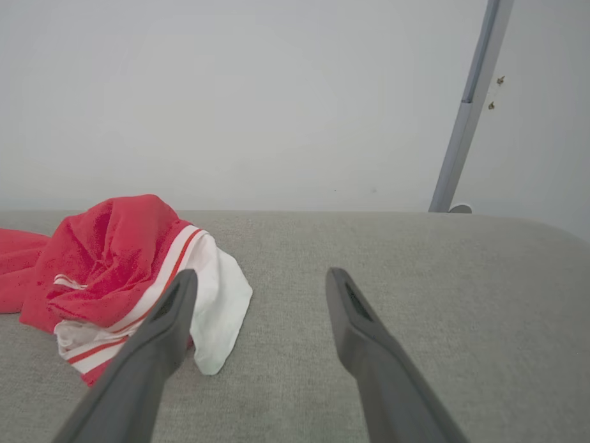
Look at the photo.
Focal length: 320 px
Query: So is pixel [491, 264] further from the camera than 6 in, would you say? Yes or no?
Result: Yes.
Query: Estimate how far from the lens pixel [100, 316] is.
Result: 0.169 m.
